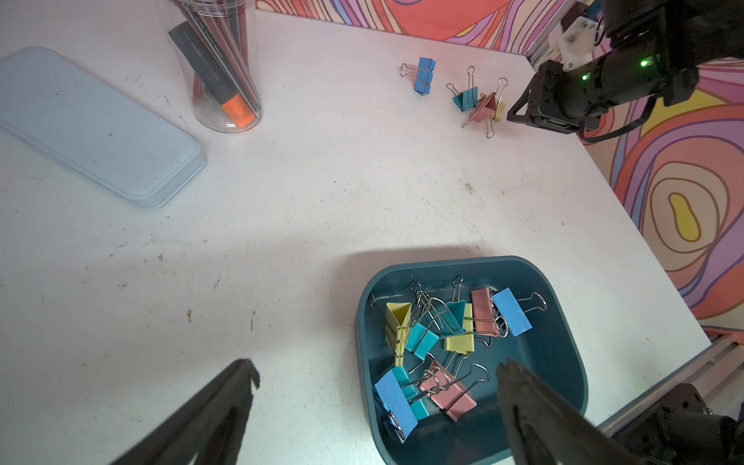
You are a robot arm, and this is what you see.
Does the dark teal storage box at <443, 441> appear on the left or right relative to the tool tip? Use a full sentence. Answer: To center on the dark teal storage box, the arm must translate right.
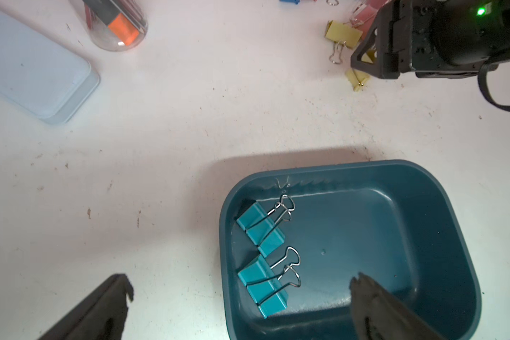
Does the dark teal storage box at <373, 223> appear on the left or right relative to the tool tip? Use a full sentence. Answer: To center on the dark teal storage box, the arm must translate right.
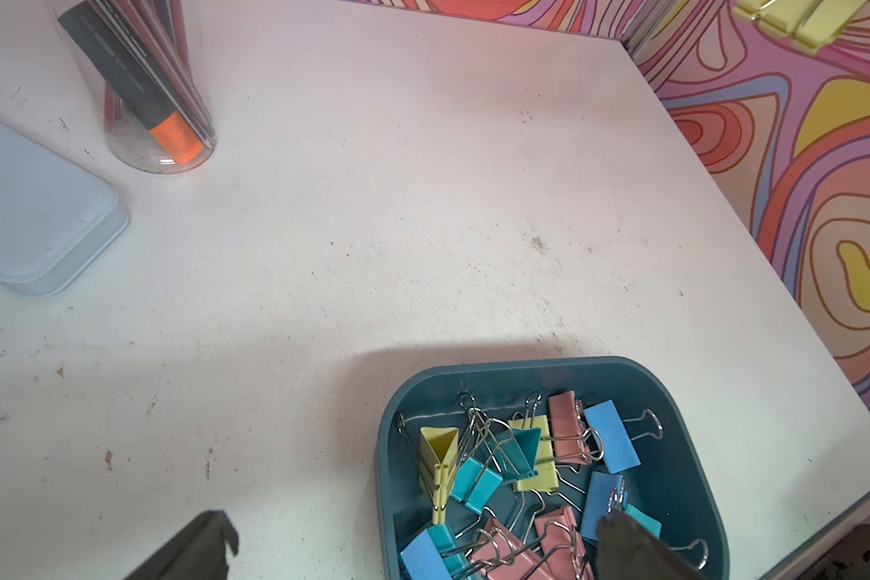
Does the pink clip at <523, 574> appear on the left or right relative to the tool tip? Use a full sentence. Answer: To center on the pink clip at <523, 574>, the arm must translate right.
